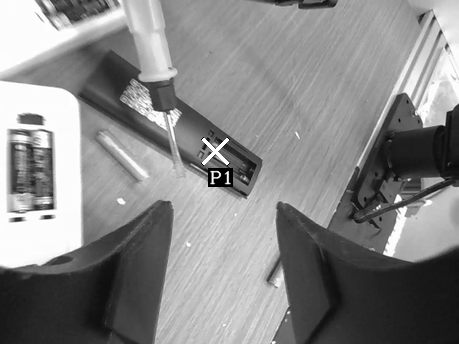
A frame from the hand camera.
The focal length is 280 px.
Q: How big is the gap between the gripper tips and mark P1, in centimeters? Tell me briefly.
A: Straight-line range from the fingertips to mark P1: 8.9 centimeters.
